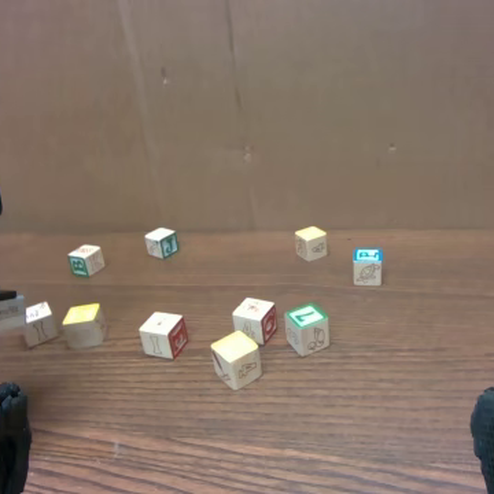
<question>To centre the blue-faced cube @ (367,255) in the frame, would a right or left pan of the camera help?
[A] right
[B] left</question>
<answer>[A]</answer>
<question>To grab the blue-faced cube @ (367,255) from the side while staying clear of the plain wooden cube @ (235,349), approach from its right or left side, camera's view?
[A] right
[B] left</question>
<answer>[A]</answer>
